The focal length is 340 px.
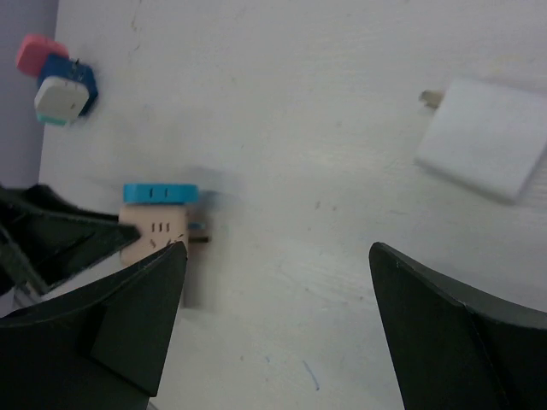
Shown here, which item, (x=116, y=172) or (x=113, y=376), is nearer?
(x=113, y=376)

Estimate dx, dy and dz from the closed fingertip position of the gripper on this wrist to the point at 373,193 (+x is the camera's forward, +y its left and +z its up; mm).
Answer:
(91, -68, 30)

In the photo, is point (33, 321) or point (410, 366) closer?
point (33, 321)

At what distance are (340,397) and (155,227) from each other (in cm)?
20.8

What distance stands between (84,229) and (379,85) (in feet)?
0.863

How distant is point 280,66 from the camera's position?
0.296 m

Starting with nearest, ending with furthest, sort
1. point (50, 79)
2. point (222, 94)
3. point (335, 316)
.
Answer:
point (335, 316)
point (222, 94)
point (50, 79)

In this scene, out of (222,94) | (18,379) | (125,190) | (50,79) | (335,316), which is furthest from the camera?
(50,79)

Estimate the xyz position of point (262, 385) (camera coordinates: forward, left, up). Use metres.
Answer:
(0.293, 0.015, -0.154)

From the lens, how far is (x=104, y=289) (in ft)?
0.301

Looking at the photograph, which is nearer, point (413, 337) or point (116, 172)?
point (413, 337)

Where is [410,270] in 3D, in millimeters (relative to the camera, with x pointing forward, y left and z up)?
(106, -41, -19)

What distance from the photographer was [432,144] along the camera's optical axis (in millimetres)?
189

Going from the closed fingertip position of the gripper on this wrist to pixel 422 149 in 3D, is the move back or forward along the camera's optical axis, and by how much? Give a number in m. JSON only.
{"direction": "forward", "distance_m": 0.042}

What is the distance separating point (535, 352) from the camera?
53 mm

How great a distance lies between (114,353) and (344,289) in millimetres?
189

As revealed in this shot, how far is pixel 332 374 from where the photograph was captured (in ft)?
0.830

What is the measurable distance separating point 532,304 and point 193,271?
288 mm

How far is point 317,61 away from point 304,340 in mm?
226

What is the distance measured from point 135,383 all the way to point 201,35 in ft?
1.192

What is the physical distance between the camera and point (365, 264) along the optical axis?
24.2cm

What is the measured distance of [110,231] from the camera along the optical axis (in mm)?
287

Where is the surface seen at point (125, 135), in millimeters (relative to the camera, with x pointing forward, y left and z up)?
(455, 211, 102)

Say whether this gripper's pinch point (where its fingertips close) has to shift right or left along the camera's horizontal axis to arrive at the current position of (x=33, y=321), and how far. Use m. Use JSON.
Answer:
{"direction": "left", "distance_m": 0.045}

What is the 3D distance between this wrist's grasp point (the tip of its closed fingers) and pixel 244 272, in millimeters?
170

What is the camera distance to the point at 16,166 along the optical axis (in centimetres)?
64.9

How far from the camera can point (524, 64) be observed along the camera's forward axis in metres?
0.189
